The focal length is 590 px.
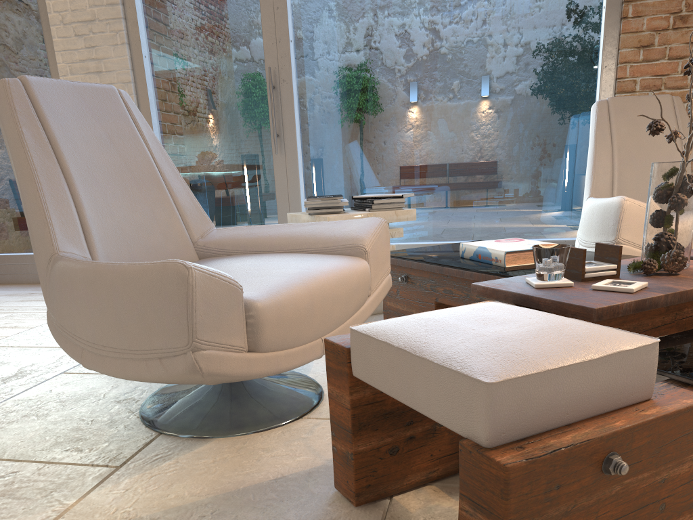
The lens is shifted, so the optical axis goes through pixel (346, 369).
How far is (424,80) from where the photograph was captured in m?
3.60

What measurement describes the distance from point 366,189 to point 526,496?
3.37 meters

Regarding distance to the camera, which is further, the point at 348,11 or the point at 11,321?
the point at 348,11

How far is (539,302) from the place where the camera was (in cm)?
135

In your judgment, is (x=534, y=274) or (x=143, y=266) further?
(x=534, y=274)

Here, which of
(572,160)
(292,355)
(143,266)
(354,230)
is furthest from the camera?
(572,160)

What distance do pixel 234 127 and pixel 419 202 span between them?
1.34 metres

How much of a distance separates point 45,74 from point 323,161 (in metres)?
2.07

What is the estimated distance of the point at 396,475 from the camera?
1.27m

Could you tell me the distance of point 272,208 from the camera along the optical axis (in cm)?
406

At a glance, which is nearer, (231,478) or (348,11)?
(231,478)

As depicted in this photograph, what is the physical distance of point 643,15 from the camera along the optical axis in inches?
126

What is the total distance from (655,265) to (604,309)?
0.40 meters

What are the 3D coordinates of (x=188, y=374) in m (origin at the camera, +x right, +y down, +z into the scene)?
(-0.34, 0.01, 1.26)

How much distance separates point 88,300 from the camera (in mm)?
1370

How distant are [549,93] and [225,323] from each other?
304 centimetres

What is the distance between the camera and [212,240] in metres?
2.07

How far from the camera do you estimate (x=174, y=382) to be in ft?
4.35

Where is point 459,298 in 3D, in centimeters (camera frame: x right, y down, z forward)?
(42, -27, 218)

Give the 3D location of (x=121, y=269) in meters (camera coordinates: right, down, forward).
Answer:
(-0.49, -0.22, 1.28)

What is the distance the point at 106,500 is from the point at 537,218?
10.5 ft

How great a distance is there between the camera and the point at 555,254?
4.65 feet

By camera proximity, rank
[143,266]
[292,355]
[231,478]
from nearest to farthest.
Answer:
[143,266] < [231,478] < [292,355]
